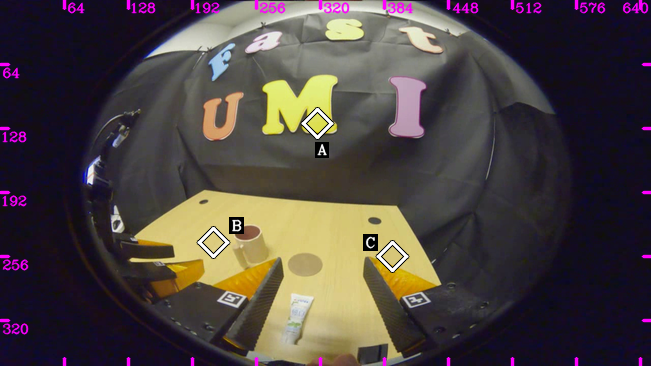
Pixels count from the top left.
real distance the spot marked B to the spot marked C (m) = 0.544
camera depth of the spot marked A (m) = 0.651
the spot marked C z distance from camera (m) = 0.405
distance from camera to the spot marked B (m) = 0.399
